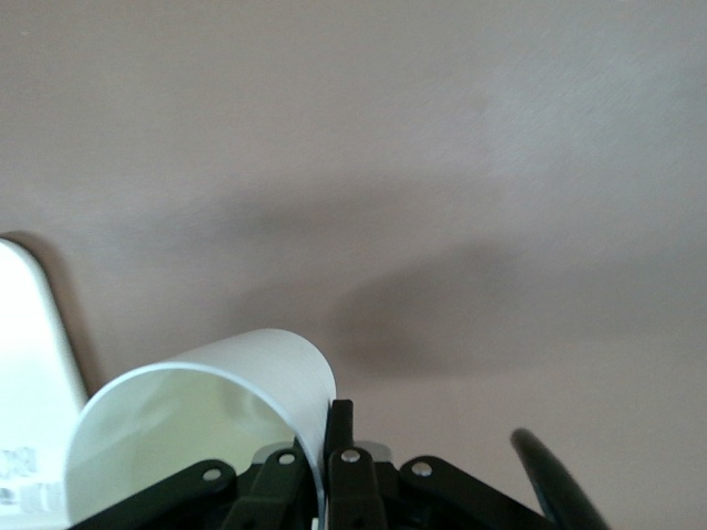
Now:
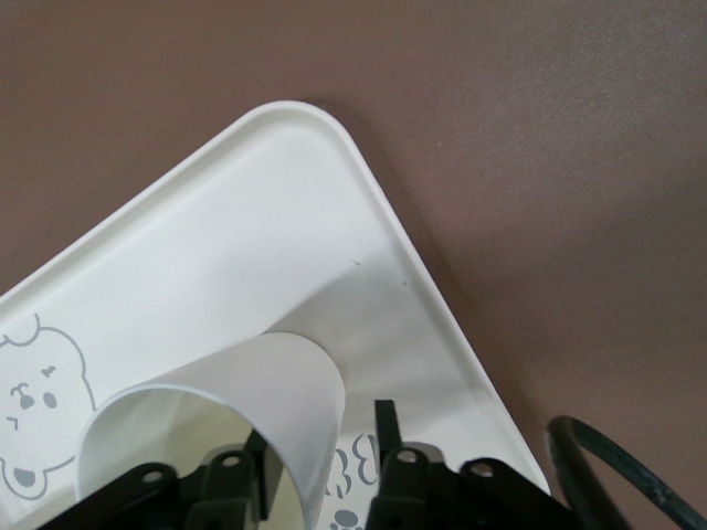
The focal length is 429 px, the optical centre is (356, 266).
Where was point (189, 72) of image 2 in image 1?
out of view
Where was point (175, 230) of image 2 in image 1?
out of view
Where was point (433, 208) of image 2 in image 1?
[91, 328]
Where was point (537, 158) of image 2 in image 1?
[152, 323]
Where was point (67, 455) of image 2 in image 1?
out of view
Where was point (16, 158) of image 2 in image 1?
out of view
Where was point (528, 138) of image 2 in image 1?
[149, 310]
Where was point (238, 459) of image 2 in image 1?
on the gripper
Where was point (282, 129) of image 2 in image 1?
[2, 248]
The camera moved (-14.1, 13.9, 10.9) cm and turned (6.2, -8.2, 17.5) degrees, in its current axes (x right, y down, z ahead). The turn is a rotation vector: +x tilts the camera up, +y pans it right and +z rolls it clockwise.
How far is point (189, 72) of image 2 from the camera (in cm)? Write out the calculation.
In image 1: out of view, so can't triangulate
Depth by eye ~ 19.4 cm
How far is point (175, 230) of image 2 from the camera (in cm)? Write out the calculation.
In image 1: out of view, so can't triangulate
Depth by eye ~ 20.4 cm
